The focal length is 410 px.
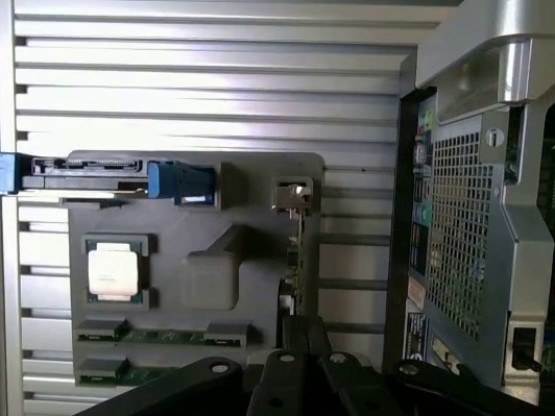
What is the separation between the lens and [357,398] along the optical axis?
0.087m

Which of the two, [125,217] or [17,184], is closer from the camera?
[17,184]

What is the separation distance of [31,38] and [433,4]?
342 millimetres

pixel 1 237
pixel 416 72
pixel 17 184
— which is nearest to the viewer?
pixel 17 184

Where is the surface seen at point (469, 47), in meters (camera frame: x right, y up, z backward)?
(0.095, 0.079, -0.203)

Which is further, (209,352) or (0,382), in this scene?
(0,382)

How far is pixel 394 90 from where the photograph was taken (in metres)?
0.346

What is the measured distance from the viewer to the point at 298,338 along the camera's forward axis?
132mm

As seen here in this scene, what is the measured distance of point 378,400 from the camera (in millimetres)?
86

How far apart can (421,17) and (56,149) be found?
33.1 centimetres

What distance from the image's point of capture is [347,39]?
0.343 metres

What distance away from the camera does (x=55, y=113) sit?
0.358 meters

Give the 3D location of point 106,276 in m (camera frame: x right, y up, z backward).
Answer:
(-0.143, -0.058, -0.341)

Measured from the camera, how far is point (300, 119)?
0.351 m

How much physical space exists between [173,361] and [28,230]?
176 mm

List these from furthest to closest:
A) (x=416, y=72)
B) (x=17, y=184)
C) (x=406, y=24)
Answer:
(x=406, y=24)
(x=416, y=72)
(x=17, y=184)

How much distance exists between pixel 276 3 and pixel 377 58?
95 mm

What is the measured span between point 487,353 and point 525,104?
0.398 feet

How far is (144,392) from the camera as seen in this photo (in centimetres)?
9.1

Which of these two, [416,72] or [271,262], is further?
[271,262]

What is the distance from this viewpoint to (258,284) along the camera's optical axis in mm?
354

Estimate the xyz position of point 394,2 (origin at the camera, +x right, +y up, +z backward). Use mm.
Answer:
(96, 169, -339)

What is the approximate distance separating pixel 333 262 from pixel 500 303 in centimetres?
17.5
